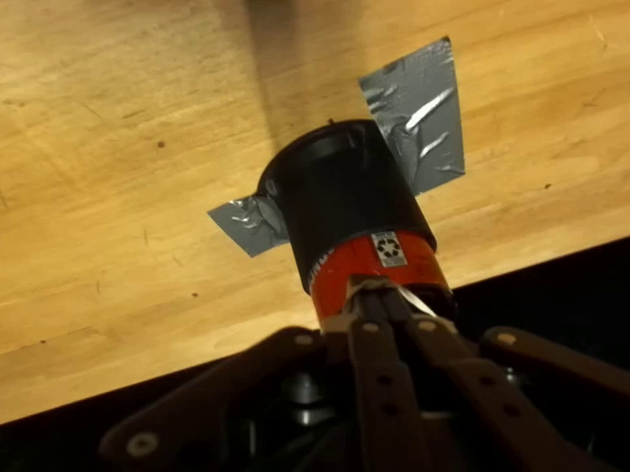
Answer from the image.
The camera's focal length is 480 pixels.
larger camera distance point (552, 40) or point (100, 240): point (100, 240)
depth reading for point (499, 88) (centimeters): 28.0
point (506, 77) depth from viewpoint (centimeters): 27.5
